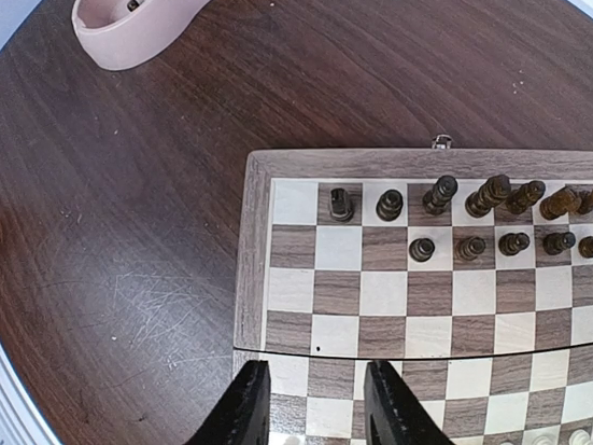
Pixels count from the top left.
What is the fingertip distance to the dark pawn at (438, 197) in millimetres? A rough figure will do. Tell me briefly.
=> Estimated at 139mm.
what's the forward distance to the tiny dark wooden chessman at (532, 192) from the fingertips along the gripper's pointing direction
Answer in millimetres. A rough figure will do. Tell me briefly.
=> Something like 112mm.
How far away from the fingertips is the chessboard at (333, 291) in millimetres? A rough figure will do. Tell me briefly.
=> About 141mm from the chessboard at (333, 291).
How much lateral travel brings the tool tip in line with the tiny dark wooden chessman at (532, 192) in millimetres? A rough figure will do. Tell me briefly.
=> 131mm right.
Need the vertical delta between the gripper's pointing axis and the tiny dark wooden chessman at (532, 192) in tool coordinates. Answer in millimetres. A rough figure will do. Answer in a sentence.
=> It's 5mm up.
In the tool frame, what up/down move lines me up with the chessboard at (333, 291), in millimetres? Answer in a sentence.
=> Move 71mm down.
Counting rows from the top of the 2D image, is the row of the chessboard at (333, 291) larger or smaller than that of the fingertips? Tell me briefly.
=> The row number is smaller for the chessboard at (333, 291).
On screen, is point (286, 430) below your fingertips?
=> Yes.
